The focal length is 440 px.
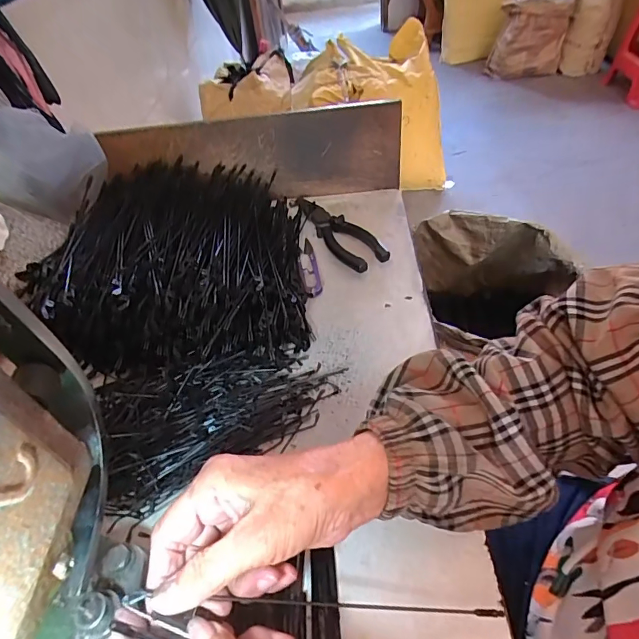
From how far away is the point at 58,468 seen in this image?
6.68 inches

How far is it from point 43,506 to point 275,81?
1.578m

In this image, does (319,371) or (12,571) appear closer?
(12,571)

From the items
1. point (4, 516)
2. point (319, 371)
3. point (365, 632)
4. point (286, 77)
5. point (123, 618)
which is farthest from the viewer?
point (286, 77)

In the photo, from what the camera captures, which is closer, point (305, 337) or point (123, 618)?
point (123, 618)

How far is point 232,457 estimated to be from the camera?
0.835ft

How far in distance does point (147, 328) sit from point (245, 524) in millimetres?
225

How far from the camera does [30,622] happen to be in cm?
15.4

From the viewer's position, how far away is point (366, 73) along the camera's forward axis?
1.426 meters

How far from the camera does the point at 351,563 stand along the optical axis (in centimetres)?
29.0

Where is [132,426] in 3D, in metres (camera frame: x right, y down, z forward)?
(-0.154, 0.088, 0.362)

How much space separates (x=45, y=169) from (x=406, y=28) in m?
2.086

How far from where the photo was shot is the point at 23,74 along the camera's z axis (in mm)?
683

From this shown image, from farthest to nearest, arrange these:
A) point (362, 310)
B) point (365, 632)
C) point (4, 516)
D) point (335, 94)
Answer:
point (335, 94)
point (362, 310)
point (365, 632)
point (4, 516)

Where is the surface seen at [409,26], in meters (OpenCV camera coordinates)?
(0.428, -1.389, 2.085)

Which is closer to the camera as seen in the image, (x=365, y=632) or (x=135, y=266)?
(x=365, y=632)

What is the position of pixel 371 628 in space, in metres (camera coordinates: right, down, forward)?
(0.032, 0.187, 0.266)

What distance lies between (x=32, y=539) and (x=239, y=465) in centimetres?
11.2

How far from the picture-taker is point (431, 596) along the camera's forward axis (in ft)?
0.894

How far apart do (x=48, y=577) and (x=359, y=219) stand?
460 mm

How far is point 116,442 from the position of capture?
34.7 centimetres

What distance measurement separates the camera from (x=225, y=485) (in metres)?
0.244

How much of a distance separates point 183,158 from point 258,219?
6.45 inches
